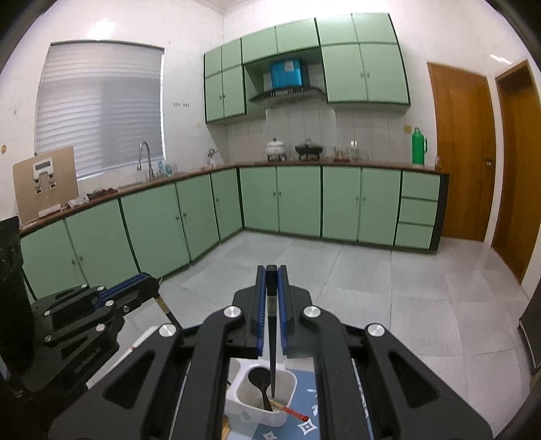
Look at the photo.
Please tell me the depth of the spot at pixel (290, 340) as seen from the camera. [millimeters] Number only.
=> 66
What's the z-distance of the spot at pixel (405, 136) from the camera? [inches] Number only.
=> 69.2
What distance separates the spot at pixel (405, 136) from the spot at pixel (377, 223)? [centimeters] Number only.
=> 104.2
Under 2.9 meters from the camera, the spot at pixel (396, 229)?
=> yes
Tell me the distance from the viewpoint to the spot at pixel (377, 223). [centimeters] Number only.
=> 171.7
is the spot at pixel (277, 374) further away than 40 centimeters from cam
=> no
